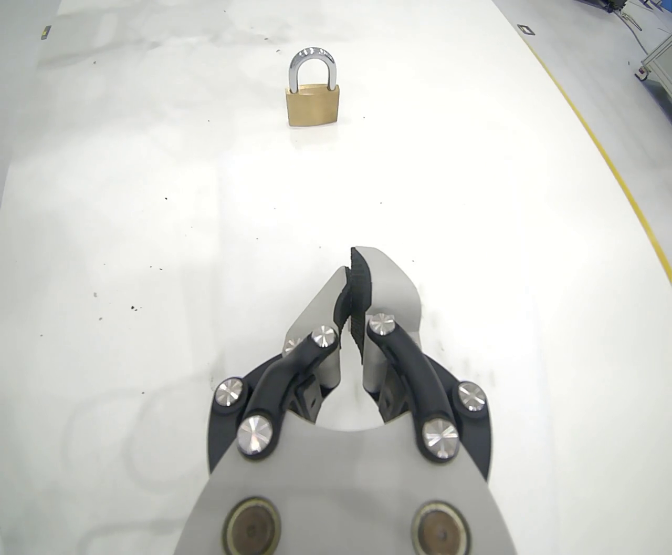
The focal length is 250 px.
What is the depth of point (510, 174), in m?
0.241
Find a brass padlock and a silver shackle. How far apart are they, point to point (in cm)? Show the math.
Brass padlock: pixel (311, 104), depth ≈ 20.9 cm
Silver shackle: pixel (311, 52), depth ≈ 18.1 cm
Gap in the image plane ≈ 2.3 cm
Depth gap = 20.9 − 18.1 = 2.8 cm
Total distance = √(gap in the image plane² + depth gap²) = √(2.3² + 2.8²) = 3.6 cm
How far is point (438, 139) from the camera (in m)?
0.244
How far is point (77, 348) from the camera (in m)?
0.151
